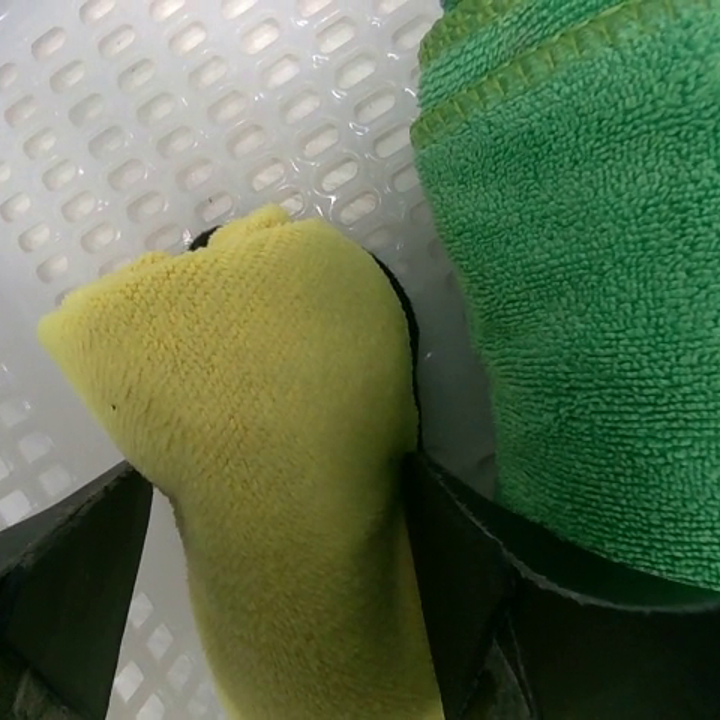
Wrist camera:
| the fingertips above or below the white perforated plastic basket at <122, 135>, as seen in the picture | below |
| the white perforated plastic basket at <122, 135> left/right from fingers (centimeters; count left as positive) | 4 |
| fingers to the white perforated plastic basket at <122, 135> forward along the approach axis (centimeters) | 7 |
